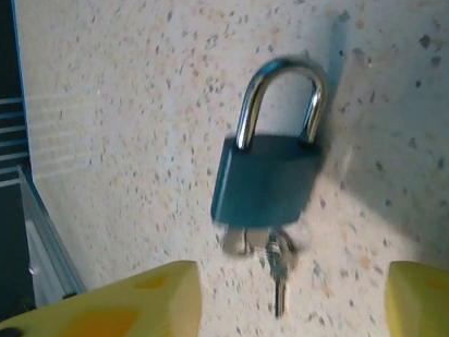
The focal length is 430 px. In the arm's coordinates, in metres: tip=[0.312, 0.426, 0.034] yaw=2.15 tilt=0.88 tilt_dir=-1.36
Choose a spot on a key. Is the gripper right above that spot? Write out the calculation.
Key: pixel (280, 271)
Spot straight below the gripper: (359, 251)
Error right in the picture ~ -0.030 m
Error up in the picture ~ -0.016 m
Picture right, in the arm's axes = (cos(yaw), sin(yaw)) = (cos(2.15), sin(2.15)) = (-0.547, 0.837)
Picture up, in the arm's axes = (-sin(yaw), cos(yaw)) = (-0.837, -0.547)
Move = error right * picture right + error up * picture up = -0.030 * (-0.547, 0.837) + (-0.016) * (-0.837, -0.547) = (0.030, -0.016) m
Goal = tip + move = (0.312, 0.426) + (0.030, -0.016) = (0.342, 0.410) m
Length of the move = sqrt(0.030**2 + (-0.016)**2) = 0.034 m
Lined up (within 0.02 m)? 0.034 >= 0.02, so no
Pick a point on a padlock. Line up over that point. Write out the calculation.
Padlock: pixel (265, 179)
Spot straight below the gripper: (359, 251)
Error right in the picture ~ -0.016 m
Error up in the picture ~ 0.020 m
Picture right, in the arm's axes = (cos(yaw), sin(yaw)) = (cos(2.15), sin(2.15)) = (-0.547, 0.837)
Picture up, in the arm's axes = (-sin(yaw), cos(yaw)) = (-0.837, -0.547)
Move = error right * picture right + error up * picture up = -0.016 * (-0.547, 0.837) + 0.020 * (-0.837, -0.547) = (-0.008, -0.024) m
Goal = tip + move = (0.312, 0.426) + (-0.008, -0.024) = (0.304, 0.402) m
Length of the move = sqrt((-0.008)**2 + (-0.024)**2) = 0.025 m
Already lined up (within 0.02 m)? 0.025 >= 0.02, so no
